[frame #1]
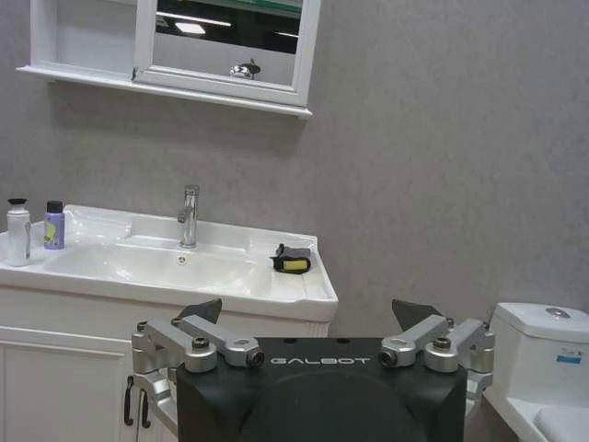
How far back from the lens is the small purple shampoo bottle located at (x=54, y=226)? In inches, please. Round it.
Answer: 36 inches.
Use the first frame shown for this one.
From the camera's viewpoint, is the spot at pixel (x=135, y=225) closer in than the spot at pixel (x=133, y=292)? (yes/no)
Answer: No.
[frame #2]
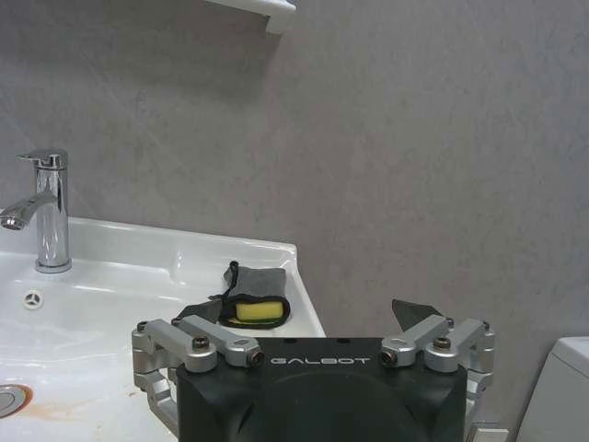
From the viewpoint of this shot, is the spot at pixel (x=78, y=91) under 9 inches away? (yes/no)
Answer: No.
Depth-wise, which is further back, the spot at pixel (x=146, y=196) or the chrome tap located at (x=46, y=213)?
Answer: The spot at pixel (x=146, y=196).
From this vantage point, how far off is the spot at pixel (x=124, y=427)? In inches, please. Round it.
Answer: 18 inches.
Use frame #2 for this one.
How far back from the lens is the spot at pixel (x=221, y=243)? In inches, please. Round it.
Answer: 26 inches.
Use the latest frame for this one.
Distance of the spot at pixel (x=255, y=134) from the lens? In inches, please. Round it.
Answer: 25 inches.
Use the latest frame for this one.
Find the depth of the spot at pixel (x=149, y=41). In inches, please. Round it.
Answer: 23 inches.
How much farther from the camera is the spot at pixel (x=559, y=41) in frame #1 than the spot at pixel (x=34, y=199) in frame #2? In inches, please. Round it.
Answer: 24 inches.
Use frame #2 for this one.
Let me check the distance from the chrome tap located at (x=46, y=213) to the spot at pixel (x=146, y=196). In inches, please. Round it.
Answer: 6 inches.
